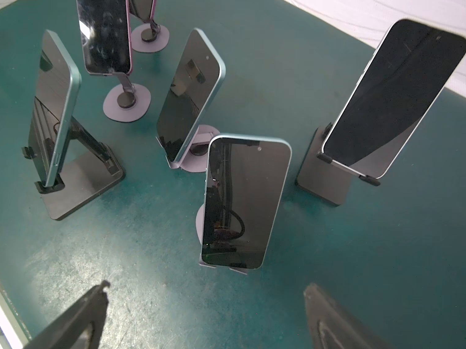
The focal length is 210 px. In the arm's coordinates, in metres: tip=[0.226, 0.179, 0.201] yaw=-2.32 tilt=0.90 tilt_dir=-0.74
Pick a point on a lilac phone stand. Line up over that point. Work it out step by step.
Lilac phone stand: pixel (241, 271)
Going straight down, the gripper lands at: (205, 285)
Error right in the image ~ 0.042 m
Error up in the image ~ 0.014 m
Image right, in the arm's axes = (cos(yaw), sin(yaw)) = (cos(-2.32), sin(-2.32)) = (-0.681, -0.732)
Image up, in the arm's axes = (-sin(yaw), cos(yaw)) = (0.732, -0.681)
Move = error right * image right + error up * image up = 0.042 * (-0.681, -0.732) + 0.014 * (0.732, -0.681) = (-0.018, -0.040) m
Target = tip + move = (0.226, 0.179) + (-0.018, -0.040) = (0.208, 0.139) m
Length of the move = sqrt((-0.018)**2 + (-0.040)**2) = 0.044 m
Already lined up (within 0.02 m)? 0.044 >= 0.02, so no
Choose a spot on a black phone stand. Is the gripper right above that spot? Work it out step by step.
Black phone stand: pixel (322, 178)
Going straight down, the gripper lands at: (205, 285)
Error right in the image ~ 0.175 m
Error up in the image ~ 0.134 m
Image right, in the arm's axes = (cos(yaw), sin(yaw)) = (cos(-2.32), sin(-2.32)) = (-0.681, -0.732)
Image up, in the arm's axes = (-sin(yaw), cos(yaw)) = (0.732, -0.681)
Move = error right * image right + error up * image up = 0.175 * (-0.681, -0.732) + 0.134 * (0.732, -0.681) = (-0.021, -0.219) m
Target = tip + move = (0.226, 0.179) + (-0.021, -0.219) = (0.205, -0.040) m
Length of the move = sqrt((-0.021)**2 + (-0.219)**2) = 0.220 m
Lined up (within 0.02 m)? 0.220 >= 0.02, so no
